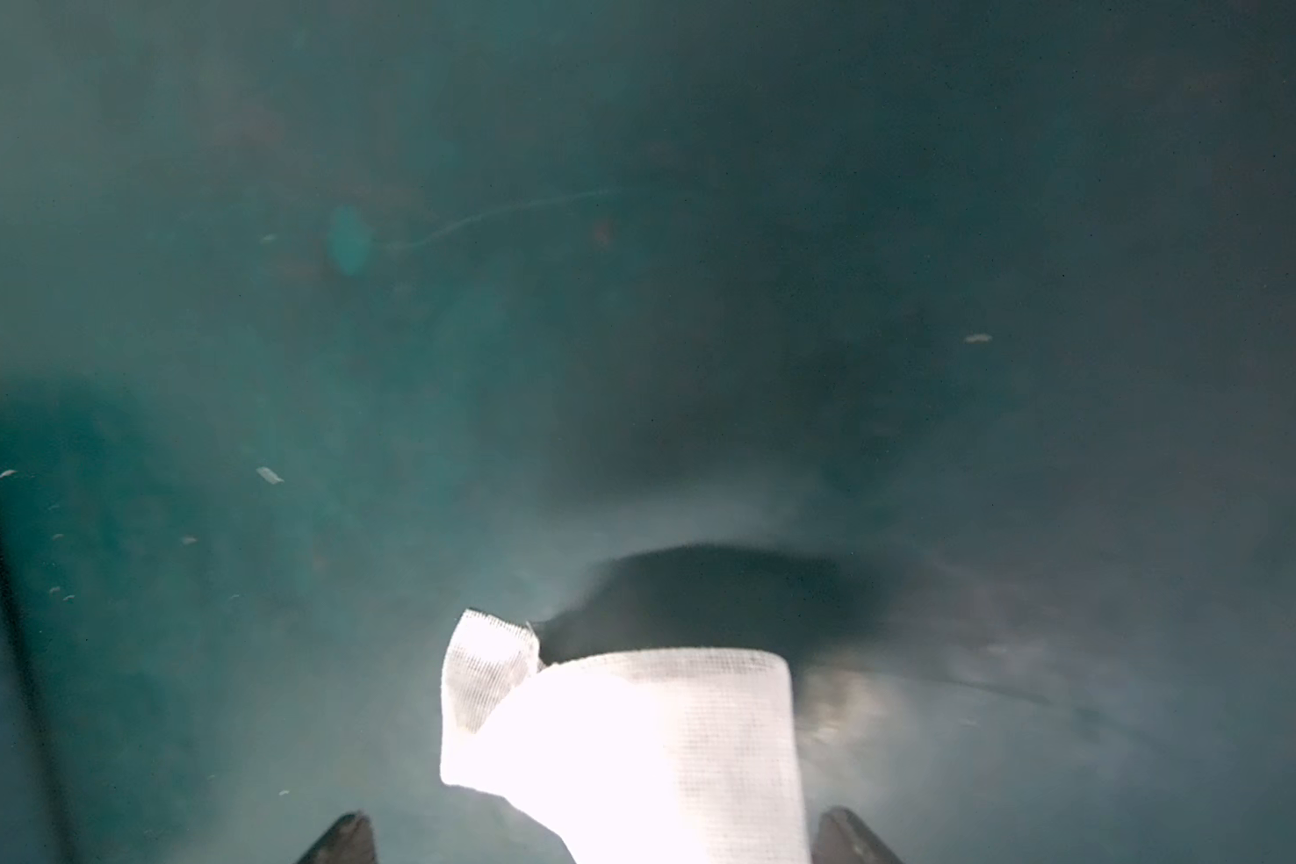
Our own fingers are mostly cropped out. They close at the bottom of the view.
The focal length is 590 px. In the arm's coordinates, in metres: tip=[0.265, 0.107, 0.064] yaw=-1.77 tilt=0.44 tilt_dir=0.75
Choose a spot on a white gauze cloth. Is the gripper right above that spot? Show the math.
White gauze cloth: pixel (638, 810)
Going straight down, the gripper lands at: (628, 765)
Offset right in the image ≈ 0.003 m
Offset up in the image ≈ -0.008 m
Image right, in the arm's axes = (cos(yaw), sin(yaw)) = (cos(-1.77), sin(-1.77)) = (-0.198, -0.980)
Image up, in the arm's axes = (-sin(yaw), cos(yaw)) = (0.980, -0.198)
Move = offset right × image right + offset up × image up = 0.003 × (-0.198, -0.980) + (-0.008) × (0.980, -0.198) = (-0.008, -0.001) m
Target = tip + move = (0.265, 0.107) + (-0.008, -0.001) = (0.257, 0.106) m
Length of the move = √((-0.008)² + (-0.001)²) = 0.008 m
Lined up (within 0.02 m)? 0.008 < 0.02, so yes
